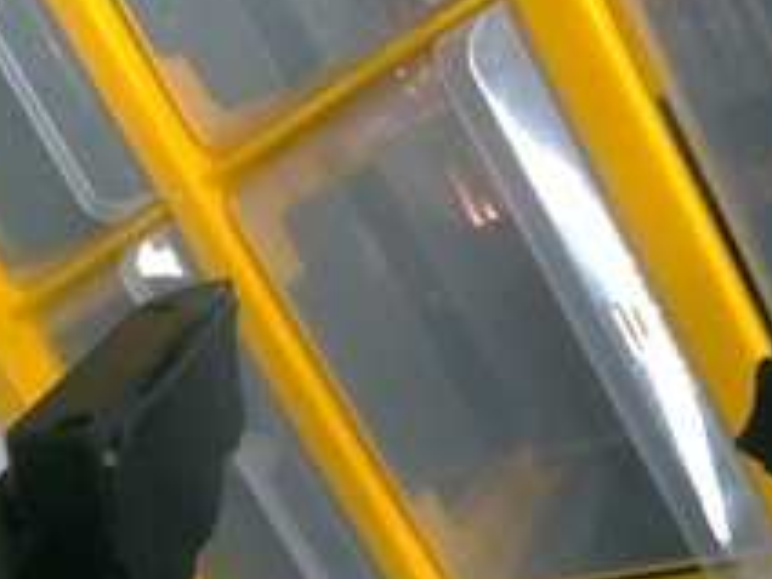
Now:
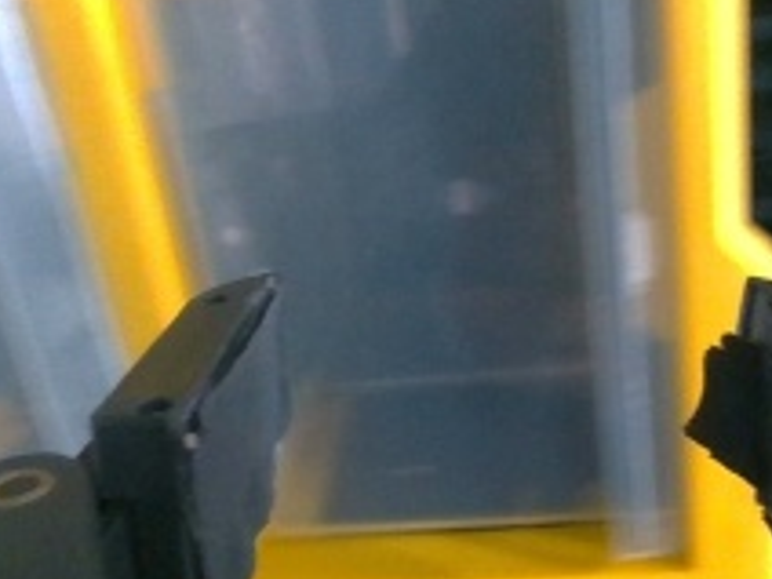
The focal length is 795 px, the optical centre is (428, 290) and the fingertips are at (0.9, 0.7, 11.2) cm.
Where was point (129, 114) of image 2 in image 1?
[655, 125]
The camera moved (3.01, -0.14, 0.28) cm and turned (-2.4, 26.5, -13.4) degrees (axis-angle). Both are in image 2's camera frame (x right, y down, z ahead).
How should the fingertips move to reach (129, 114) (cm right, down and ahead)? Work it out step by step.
Same point in image 1: (655, 125)
Lens distortion: small
Corrected for the turn = (655, 125) rotated by (2.4, -26.5, 13.4) degrees = (319, 109)
Parallax in x = 319 − 129 = 190 px
Pixels from centre = 319 − 428 = -109 px
Depth = (focal length × move right − pixels from centre × move ahead) ÷ parallax = (795 × 3.01 − (-109) × 0.28) ÷ 190 = (2392.95 − (-30.52)) ÷ 190 = 2423.47 ÷ 190 = 12.8 cm
Right of the camera = (x − centre x) × depth ÷ focal length = (129 − 428) × 12.8 ÷ 795 = -4.8 cm
Down from the camera = (y − centre y) × depth ÷ focal length = (114 − 290) × 12.8 ÷ 795 = -2.8 cm
Offset = (right, down, depth) − fingertips = (-4.8, -2.8, 12.8) − (0.9, 0.7, 11.2) = (-5.7, -3.5, 1.6) cm
Between the fingers? no
